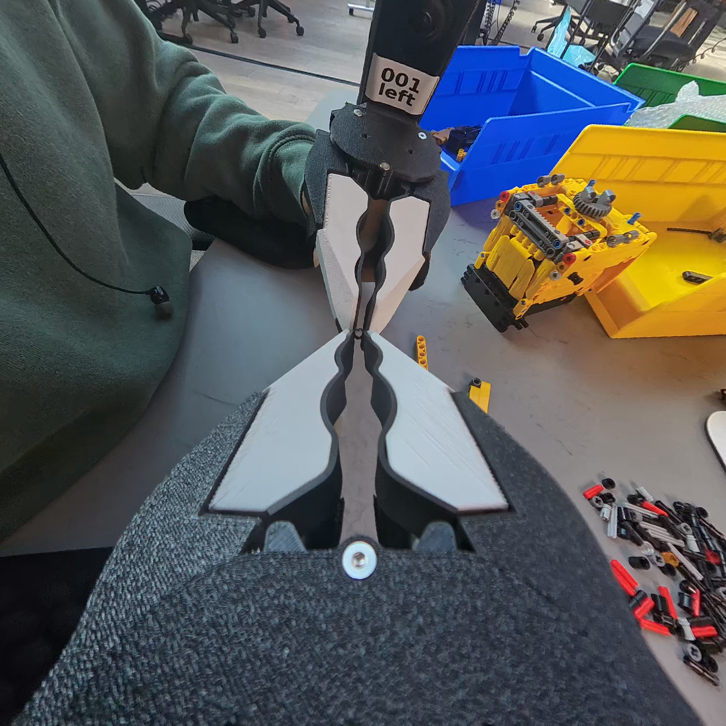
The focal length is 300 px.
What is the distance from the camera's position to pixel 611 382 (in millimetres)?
282

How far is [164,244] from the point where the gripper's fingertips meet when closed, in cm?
22.9

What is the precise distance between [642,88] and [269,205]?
0.694m

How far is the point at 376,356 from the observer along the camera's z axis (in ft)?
0.398

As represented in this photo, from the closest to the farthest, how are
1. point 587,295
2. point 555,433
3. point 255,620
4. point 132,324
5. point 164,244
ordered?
point 255,620, point 132,324, point 555,433, point 164,244, point 587,295

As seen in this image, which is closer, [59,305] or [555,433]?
[59,305]

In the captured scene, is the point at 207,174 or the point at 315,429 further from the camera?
the point at 207,174

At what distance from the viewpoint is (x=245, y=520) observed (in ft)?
0.201

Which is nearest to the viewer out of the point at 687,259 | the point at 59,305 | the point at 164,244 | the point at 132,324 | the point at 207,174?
the point at 59,305

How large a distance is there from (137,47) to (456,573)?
40.5cm

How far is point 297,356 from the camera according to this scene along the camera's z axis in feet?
0.848

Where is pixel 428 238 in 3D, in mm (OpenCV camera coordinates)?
(39, -74, 181)

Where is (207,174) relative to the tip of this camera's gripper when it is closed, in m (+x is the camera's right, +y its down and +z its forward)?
(-0.153, -0.171, 0.146)

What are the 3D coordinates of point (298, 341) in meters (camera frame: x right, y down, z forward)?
(-0.057, -0.019, 0.266)

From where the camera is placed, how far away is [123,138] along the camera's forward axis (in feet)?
0.900

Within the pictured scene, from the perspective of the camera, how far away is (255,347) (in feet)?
0.846

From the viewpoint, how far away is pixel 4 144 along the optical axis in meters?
0.150

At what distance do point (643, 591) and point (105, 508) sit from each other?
337 millimetres

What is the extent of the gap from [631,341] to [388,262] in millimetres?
298

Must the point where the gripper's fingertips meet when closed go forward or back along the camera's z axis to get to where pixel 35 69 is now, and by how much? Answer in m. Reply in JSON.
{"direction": "forward", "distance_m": 0.024}

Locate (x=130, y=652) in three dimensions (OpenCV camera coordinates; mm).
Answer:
(-32, 40, 42)

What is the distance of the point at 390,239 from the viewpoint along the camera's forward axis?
0.591ft

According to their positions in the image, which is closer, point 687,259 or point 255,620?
point 255,620

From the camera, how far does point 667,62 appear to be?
2411mm

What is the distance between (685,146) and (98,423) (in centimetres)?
61.6

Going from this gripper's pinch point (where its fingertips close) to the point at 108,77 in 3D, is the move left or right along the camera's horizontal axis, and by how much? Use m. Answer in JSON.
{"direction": "left", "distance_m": 0.201}

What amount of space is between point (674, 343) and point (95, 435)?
51.0 cm
